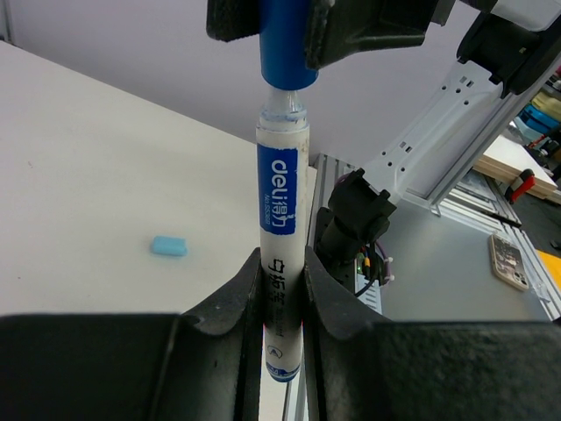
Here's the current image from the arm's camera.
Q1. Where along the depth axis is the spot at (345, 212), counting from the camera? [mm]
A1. 483mm

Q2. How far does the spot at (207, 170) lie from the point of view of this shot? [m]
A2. 0.614m

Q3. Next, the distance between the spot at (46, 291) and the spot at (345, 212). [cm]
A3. 37.1cm

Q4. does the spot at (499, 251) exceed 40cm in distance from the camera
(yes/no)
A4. Yes

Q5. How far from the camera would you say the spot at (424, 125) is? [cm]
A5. 43.8cm

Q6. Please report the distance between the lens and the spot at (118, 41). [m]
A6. 0.709m

